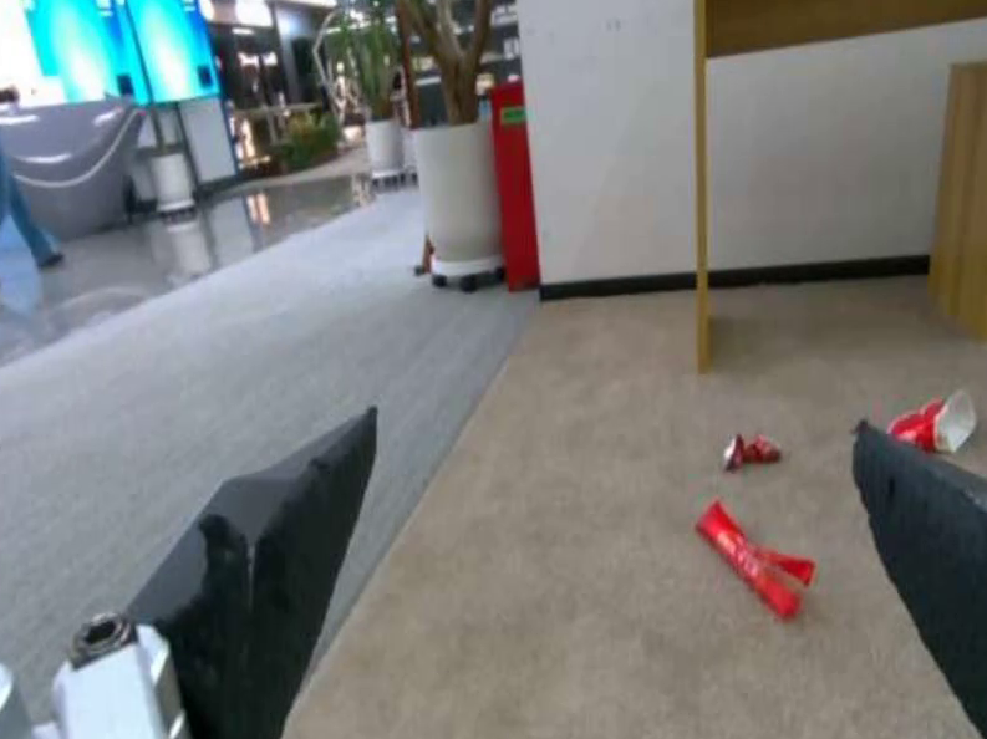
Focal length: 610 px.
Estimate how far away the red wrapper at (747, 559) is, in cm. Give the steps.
Actual span ≈ 20.3 cm
Edges: (706, 513), (796, 613)
Span in pixels = sqrt((796 - 706)^2 + (613 - 513)^2) = 135 px
Distance = focal length * actual span / span in pixels = 610 * 20.3 / 135 = 91.7 cm
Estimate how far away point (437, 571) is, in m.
1.00
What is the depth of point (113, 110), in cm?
565.3
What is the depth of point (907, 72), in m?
1.74
